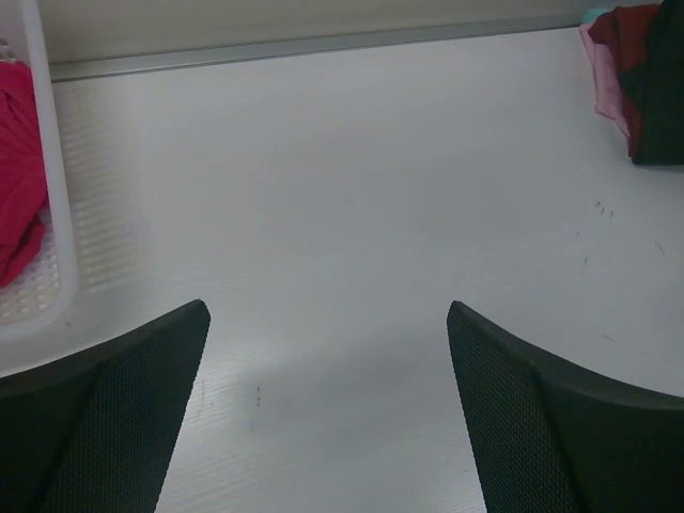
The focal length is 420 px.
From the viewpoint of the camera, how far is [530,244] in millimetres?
522

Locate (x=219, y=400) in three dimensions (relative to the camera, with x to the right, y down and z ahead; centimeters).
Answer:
(-12.0, 13.7, 40.9)

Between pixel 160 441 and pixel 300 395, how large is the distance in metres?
0.326

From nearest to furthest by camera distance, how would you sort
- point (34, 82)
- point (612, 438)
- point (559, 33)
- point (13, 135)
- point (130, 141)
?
point (612, 438)
point (34, 82)
point (13, 135)
point (130, 141)
point (559, 33)

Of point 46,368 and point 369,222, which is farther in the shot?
point 369,222

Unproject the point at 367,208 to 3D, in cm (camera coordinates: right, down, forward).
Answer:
(3.0, -6.1, 49.7)

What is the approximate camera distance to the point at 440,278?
1.599ft

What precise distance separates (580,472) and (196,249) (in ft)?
1.413

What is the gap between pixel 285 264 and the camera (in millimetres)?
460

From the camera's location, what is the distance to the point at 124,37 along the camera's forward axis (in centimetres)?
48.7

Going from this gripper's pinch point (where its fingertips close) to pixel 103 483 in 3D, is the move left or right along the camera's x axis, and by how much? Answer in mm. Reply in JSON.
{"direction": "left", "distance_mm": 42}

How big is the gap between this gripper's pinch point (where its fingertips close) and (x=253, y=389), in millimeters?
302

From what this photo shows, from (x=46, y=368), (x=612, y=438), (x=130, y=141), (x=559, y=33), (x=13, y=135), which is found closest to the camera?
(x=612, y=438)

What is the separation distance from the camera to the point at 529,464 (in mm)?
82

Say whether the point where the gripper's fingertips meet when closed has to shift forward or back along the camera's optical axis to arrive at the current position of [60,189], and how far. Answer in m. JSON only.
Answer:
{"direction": "forward", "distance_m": 0.188}

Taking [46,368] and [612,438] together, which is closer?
[612,438]

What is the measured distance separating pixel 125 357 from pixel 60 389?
20 millimetres

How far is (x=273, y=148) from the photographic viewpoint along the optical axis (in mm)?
498

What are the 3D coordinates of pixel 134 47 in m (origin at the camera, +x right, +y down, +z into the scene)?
(-0.252, -0.258, 0.503)

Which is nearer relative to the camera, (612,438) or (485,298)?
(612,438)

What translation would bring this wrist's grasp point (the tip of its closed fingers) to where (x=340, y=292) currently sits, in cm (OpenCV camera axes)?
(0.4, 1.8, 31.2)

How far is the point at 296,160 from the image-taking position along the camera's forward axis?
0.499 m

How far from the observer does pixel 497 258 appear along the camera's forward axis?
50.8 cm

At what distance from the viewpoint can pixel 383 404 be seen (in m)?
0.435

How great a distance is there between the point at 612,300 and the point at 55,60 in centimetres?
73.1

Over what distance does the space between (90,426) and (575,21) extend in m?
0.822

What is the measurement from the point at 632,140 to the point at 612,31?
0.160 metres
